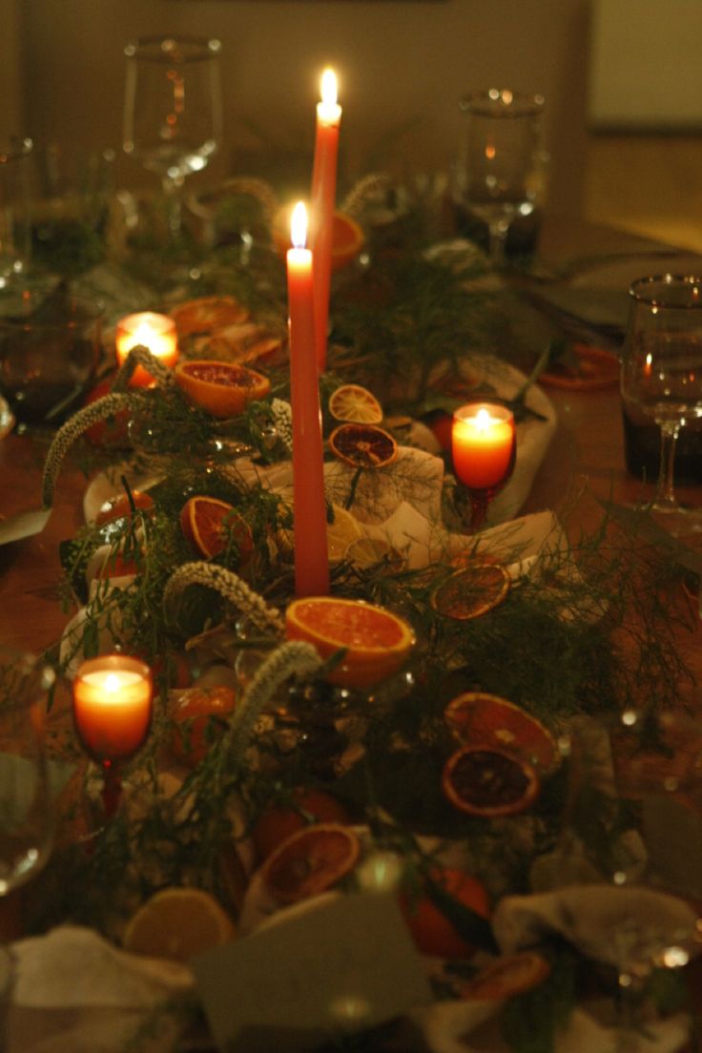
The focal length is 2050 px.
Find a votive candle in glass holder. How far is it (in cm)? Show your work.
Position in the image: (113, 712)
Edges: (109, 812), (114, 654)
Size in pixels = √((114 − 109)² + (812 − 654)²) = 158 px
Physical size ≈ 8.2 cm
Depth = focal length × physical size ÷ size in pixels = 2050 × 8.2 ÷ 158 = 106.4 cm
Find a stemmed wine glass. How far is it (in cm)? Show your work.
Position in the image: (173, 110)
Edges: (173, 36), (173, 238)
Size in pixels = 238 − 36 = 202 px
Physical size ≈ 22.2 cm
Depth = focal length × physical size ÷ size in pixels = 2050 × 22.2 ÷ 202 = 225.3 cm
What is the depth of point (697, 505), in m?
1.55
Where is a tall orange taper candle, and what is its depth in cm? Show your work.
Position in the image: (306, 419)
Edges: (297, 204), (313, 593)
Size in pixels = √((313 − 297)² + (593 − 204)²) = 389 px
Physical size ≈ 21.8 cm
Depth = focal length × physical size ÷ size in pixels = 2050 × 21.8 ÷ 389 = 114.9 cm
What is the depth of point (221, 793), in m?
1.03
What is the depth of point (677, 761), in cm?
105.4
